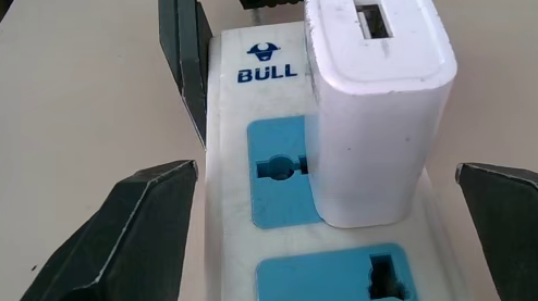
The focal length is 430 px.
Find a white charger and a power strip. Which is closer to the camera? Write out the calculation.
White charger: pixel (382, 63), depth ≈ 7.9 cm
Power strip: pixel (259, 82), depth ≈ 12.7 cm
Compare the depths: 7.9 < 12.7
Answer: white charger
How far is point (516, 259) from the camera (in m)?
0.080
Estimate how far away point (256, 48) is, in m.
0.135
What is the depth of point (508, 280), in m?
0.083
